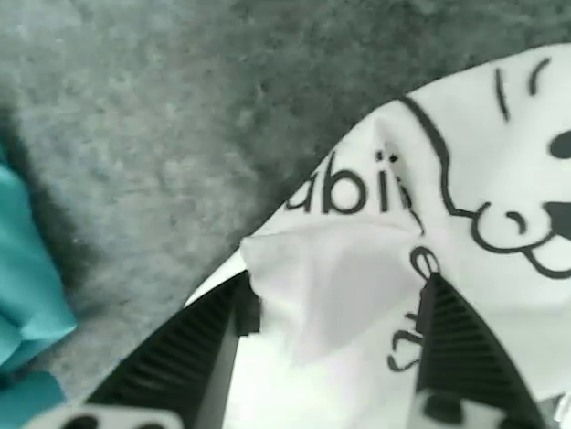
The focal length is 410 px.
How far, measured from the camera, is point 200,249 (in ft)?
0.481

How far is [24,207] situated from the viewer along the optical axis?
12.5 centimetres

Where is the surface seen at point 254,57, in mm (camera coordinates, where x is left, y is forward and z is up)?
(9, 114, 43)

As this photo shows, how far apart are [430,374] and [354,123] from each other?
0.236ft

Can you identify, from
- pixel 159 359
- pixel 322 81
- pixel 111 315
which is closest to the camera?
pixel 159 359

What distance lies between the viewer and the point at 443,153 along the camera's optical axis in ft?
0.392

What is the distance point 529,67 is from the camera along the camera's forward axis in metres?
0.113

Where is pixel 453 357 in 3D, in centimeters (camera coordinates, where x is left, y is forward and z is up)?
(-3.7, 9.2, -3.2)

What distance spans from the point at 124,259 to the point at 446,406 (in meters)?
0.115

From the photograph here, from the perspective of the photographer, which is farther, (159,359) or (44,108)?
(44,108)

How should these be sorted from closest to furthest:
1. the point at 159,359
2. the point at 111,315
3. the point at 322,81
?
the point at 159,359 < the point at 322,81 < the point at 111,315

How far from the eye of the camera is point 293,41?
11.2cm

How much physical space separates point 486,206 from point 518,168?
0.014 meters

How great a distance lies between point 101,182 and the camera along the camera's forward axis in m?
0.132

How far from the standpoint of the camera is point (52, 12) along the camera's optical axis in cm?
10.6

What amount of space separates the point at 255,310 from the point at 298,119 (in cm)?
5.8

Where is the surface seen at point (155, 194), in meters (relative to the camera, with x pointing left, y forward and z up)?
(0.042, 0.134, 0.007)

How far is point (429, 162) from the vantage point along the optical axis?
0.120 metres

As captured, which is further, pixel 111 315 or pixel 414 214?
pixel 111 315

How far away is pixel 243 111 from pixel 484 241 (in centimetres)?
8.4

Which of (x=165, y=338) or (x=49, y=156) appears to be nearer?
(x=165, y=338)

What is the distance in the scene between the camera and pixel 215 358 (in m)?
0.094

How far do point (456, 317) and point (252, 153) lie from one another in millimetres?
74
